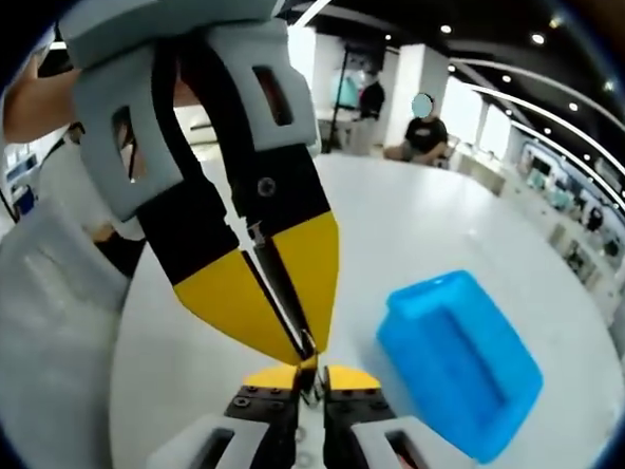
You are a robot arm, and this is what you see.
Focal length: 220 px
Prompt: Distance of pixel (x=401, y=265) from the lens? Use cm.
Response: 28.7

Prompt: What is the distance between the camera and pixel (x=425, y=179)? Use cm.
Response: 65.9

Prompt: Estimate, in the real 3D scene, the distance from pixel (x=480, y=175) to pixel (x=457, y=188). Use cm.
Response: 267.4

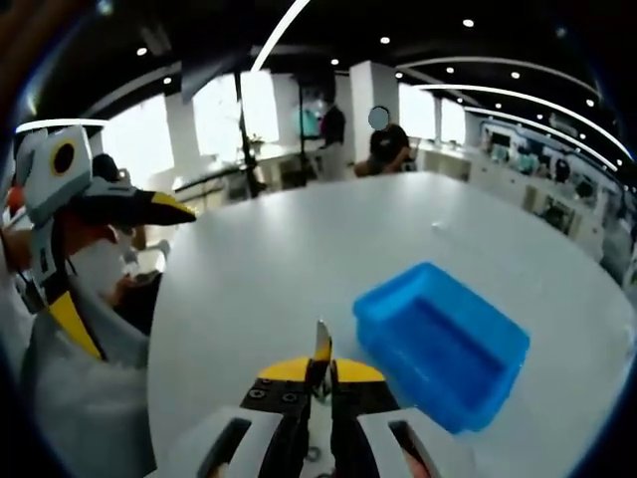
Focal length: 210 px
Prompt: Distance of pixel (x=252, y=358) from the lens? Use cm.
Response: 20.3

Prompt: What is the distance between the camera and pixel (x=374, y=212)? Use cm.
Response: 50.7

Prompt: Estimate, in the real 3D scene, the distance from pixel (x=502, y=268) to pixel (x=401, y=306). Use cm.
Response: 25.0

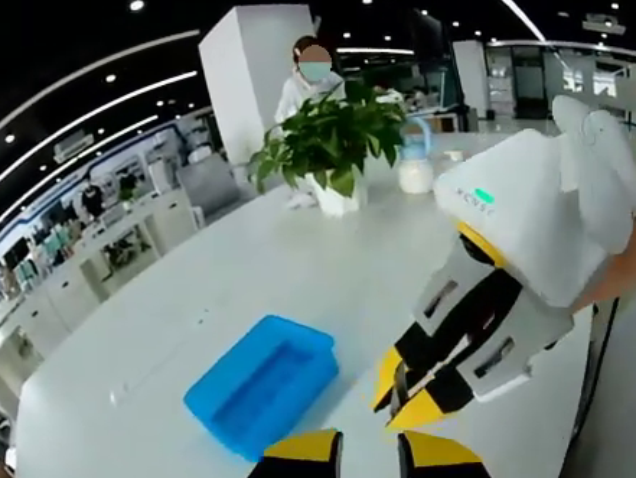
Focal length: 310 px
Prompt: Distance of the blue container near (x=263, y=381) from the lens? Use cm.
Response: 36.1

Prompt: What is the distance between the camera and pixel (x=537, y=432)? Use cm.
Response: 18.5

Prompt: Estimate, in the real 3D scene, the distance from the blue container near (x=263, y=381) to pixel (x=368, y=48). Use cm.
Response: 578.2

